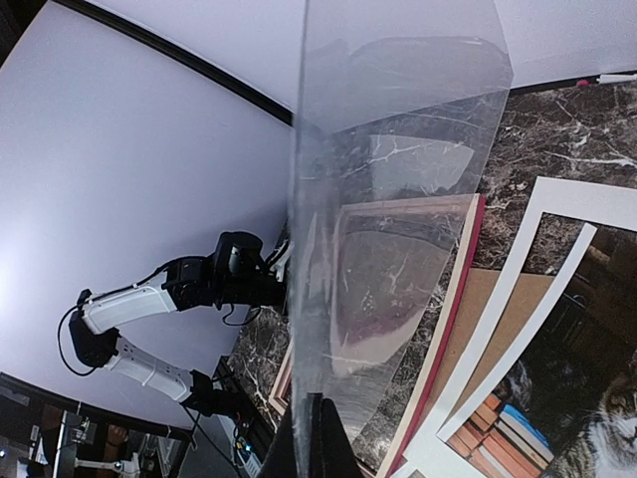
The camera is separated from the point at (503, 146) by 439mm.
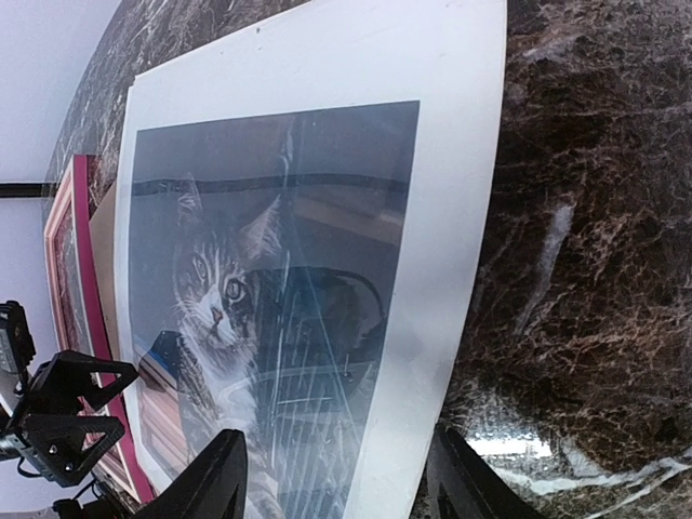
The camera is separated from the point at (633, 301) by 81mm.
